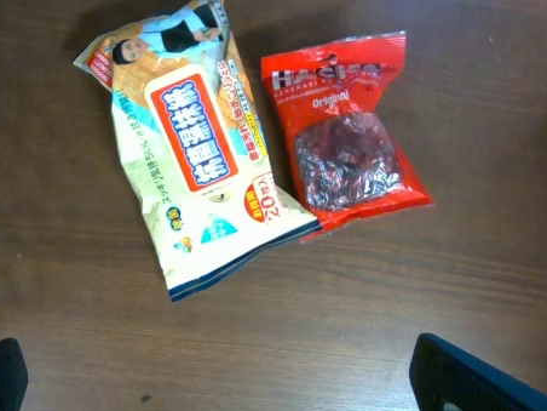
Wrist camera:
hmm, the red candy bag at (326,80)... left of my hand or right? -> right
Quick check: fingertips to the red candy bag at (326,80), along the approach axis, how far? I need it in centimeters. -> 26.7
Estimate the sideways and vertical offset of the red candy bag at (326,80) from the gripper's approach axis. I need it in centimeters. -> right by 8.6, up by 3.3
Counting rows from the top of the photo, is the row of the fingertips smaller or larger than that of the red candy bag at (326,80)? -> larger
